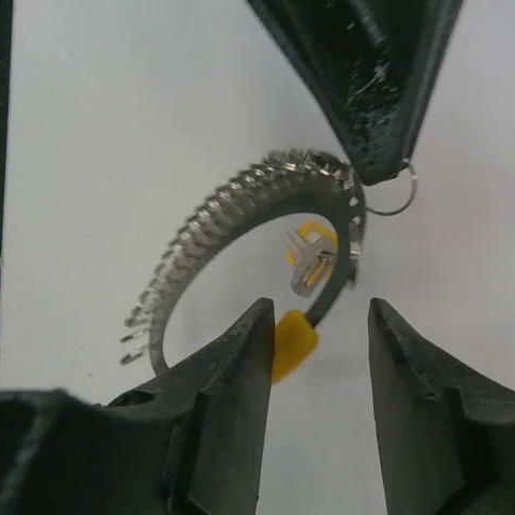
Prompt: From where this photo was taken, how far away is the tiny yellow-headed key at column 295, row 333? A rough figure will do.
Response: 144 millimeters.

Prompt: What left-right shift would put the TCP in line with the tiny yellow-headed key at column 295, row 333? A rough figure will do.
Response: Left 8 millimeters.

